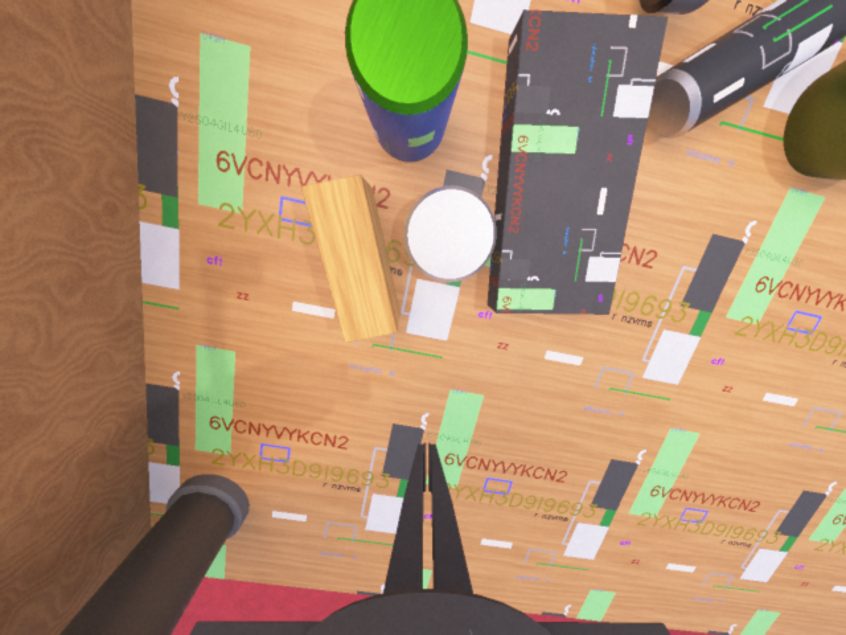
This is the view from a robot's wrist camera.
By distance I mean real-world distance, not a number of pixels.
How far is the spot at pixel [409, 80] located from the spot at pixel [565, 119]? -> roughly 15.3 cm
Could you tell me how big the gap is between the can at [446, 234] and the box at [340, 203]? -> roughly 2.0 cm
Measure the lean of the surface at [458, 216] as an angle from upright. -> roughly 90°
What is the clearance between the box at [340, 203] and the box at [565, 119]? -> roughly 9.4 cm
